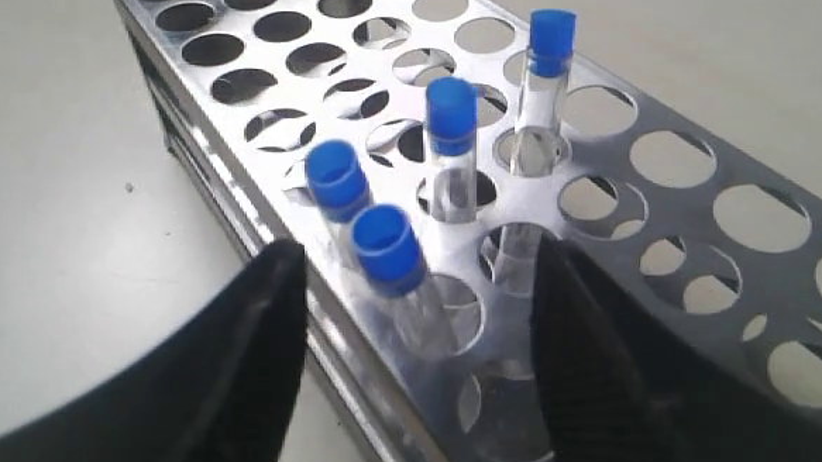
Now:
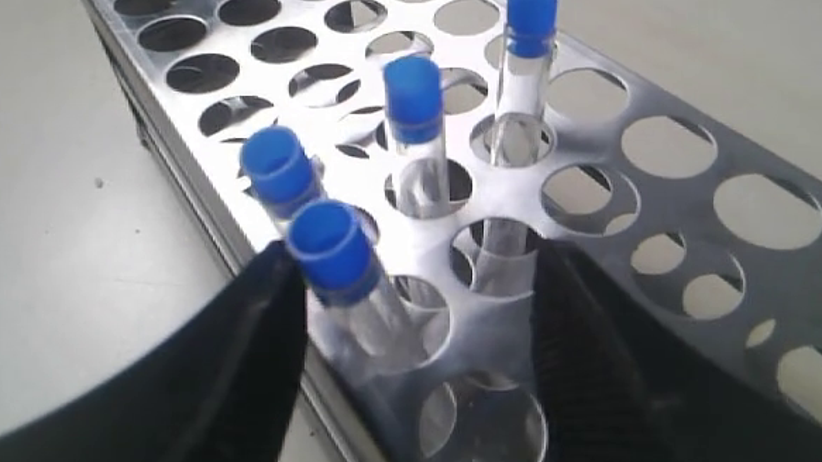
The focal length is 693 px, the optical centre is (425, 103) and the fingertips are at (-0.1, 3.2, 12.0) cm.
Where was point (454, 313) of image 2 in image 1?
[485, 306]
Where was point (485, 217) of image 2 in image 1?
[507, 222]
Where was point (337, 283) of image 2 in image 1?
[391, 277]
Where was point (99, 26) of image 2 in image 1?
[141, 40]
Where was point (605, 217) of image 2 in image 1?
[611, 223]
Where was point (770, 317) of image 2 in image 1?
[762, 313]
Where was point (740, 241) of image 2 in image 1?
[737, 245]
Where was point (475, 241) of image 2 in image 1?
[494, 244]
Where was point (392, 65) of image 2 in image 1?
[433, 85]
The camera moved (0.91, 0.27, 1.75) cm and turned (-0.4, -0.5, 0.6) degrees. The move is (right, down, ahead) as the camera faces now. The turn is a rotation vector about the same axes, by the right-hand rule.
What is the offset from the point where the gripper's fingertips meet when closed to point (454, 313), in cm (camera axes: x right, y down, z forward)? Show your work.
In image 1: (485, 306)
Lens distortion: small
With the camera's turn undone = (485, 306) rotated by (0.4, 0.5, -0.6) degrees = (493, 300)
Shift in x = 493 - 454 = 39 px
Pixels from centre = 493 - 425 = 68 px
Depth = (focal length * move right - pixels from centre * move ahead) / shift = (693 * 0.91 - 68 * 1.75) / 39 = (630.63 - 119) / 39 = 511.63 / 39 = 13.1 cm
Right of the camera = (x - centre x) * depth / focal length = (454 - 425) * 13.1 / 693 = 0.5 cm
Down from the camera = (y - centre y) * depth / focal length = (313 - 103) * 13.1 / 693 = 4.0 cm
Offset = (right, down, depth) - fingertips = (0.5, 4.0, 13.1) - (-0.1, 3.2, 12.0) = (0.6, 0.8, 1.1) cm
Would closing now pinch that exact spot? maybe
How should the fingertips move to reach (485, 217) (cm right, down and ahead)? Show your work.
In image 1: (507, 222)
Lens distortion: small
With the camera's turn undone = (507, 222) rotated by (0.4, 0.5, -0.6) degrees = (514, 216)
Shift in x = 514 - 485 = 29 px
Pixels from centre = 514 - 425 = 89 px
Depth = (focal length * move right - pixels from centre * move ahead) / shift = (693 * 0.91 - 89 * 1.75) / 29 = (630.63 - 155.75) / 29 = 474.88 / 29 = 16.4 cm
Right of the camera = (x - centre x) * depth / focal length = (485 - 425) * 16.4 / 693 = 1.4 cm
Down from the camera = (y - centre y) * depth / focal length = (217 - 103) * 16.4 / 693 = 2.7 cm
Offset = (right, down, depth) - fingertips = (1.4, 2.7, 16.4) - (-0.1, 3.2, 12.0) = (1.5, -0.5, 4.4) cm
Would closing now pinch that exact spot? no
